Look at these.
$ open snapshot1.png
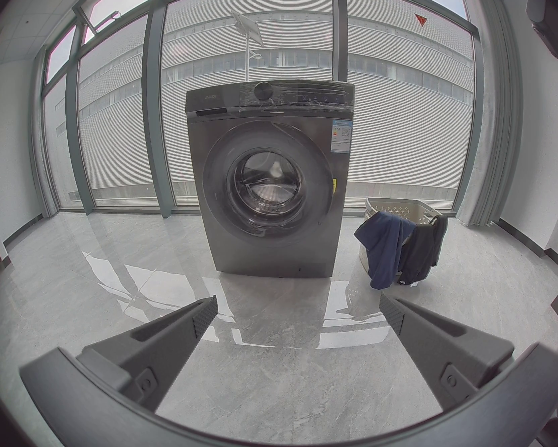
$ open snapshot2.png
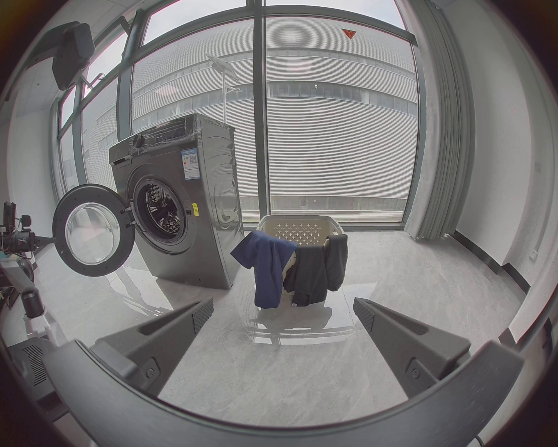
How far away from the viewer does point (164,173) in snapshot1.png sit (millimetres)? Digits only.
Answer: 1366
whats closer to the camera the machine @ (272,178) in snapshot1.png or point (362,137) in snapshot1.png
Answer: machine @ (272,178) in snapshot1.png
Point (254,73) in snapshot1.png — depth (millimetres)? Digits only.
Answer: 987
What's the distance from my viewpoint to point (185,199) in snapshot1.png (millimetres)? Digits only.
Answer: 1541
